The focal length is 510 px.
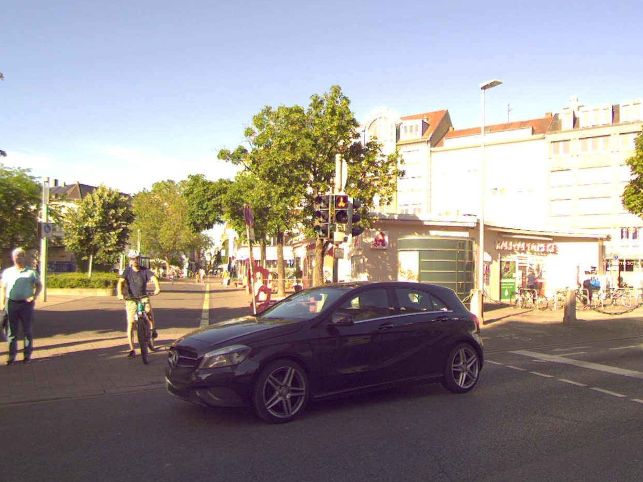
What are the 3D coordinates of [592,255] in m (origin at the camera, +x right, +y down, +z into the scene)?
(16.13, 0.81, 30.92)

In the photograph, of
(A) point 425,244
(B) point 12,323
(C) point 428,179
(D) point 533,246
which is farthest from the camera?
(C) point 428,179

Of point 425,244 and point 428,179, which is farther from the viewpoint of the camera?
point 428,179

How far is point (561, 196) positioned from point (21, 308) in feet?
191

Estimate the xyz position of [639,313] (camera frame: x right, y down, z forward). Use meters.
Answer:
(12.43, 2.74, 20.22)

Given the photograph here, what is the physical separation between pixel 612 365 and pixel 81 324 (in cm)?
1256

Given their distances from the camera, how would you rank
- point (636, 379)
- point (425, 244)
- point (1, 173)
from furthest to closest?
point (1, 173), point (425, 244), point (636, 379)

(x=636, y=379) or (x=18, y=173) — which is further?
(x=18, y=173)

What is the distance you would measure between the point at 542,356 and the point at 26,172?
6158 centimetres

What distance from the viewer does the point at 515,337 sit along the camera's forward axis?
13099 mm

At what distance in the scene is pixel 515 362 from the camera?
9.29 m

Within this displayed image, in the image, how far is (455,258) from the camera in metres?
18.3

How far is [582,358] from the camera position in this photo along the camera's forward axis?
9801 mm

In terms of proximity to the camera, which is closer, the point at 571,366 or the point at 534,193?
the point at 571,366

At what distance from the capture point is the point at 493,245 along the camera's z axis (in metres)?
27.1

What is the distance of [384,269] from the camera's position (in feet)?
78.1

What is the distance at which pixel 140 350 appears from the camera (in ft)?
27.6

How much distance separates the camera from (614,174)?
54.5 meters

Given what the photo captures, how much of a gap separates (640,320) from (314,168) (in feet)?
39.7

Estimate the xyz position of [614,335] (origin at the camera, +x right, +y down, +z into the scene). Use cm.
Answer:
(806, 251, 1422)

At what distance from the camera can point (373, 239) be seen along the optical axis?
77.3 ft

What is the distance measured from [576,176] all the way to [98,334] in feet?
185

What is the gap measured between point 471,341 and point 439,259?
11441 mm
